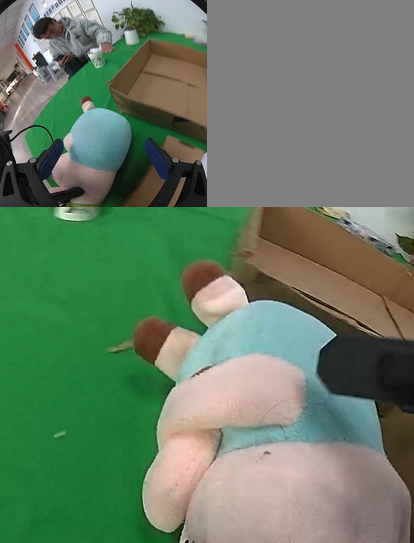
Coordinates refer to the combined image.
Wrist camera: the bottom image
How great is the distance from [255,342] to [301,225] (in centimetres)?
48.7

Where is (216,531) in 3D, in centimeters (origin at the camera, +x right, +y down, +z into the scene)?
(0.1, 4.2, 9.1)

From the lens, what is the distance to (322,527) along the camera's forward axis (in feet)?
0.27

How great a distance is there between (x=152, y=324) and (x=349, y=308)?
1.238ft

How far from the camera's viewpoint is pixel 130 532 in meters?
0.17

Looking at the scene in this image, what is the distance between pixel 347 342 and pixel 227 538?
0.06 meters

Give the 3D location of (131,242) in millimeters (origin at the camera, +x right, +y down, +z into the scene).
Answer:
(-94, -158, 403)

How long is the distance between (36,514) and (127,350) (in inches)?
5.47

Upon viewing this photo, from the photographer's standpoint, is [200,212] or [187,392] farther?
[200,212]

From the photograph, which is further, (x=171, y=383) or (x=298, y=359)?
(x=171, y=383)

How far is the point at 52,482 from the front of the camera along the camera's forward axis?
172 mm

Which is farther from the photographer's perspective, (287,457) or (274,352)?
(274,352)

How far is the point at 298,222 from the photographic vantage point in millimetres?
540

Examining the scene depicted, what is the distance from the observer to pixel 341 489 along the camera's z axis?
91 mm

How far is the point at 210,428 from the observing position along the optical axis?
12.0cm

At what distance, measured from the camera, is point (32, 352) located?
0.768 ft

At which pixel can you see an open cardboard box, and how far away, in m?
[349, 277], 0.585 m

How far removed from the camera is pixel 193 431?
120 millimetres
